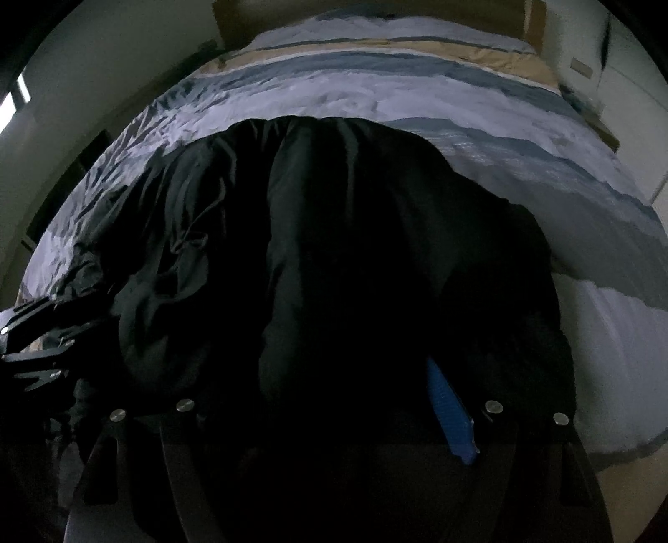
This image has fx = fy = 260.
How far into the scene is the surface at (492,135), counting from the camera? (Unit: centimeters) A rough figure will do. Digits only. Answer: 30
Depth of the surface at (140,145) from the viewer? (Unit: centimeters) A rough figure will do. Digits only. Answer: 49
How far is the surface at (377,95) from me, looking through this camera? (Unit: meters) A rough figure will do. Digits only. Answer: 0.40
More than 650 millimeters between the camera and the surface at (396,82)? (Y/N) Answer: N
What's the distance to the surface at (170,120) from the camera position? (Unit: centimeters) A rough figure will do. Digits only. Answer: 54
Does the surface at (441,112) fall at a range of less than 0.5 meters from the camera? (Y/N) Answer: Y
